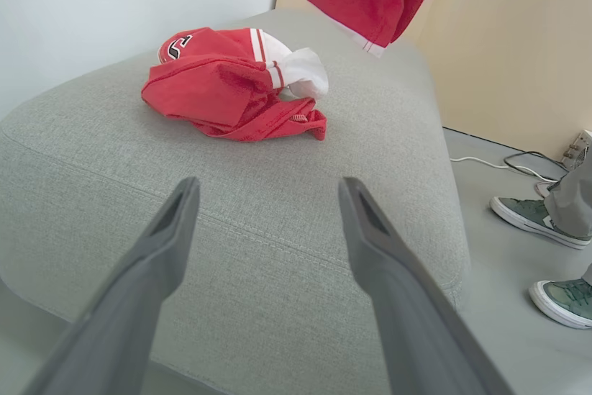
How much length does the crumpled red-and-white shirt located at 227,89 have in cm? around 19.7 centimeters
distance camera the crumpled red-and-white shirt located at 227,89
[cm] around 33.9 centimeters
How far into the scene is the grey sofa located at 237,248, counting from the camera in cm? around 30.7 centimeters
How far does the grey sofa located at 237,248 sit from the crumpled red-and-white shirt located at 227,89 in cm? around 15.3 centimeters
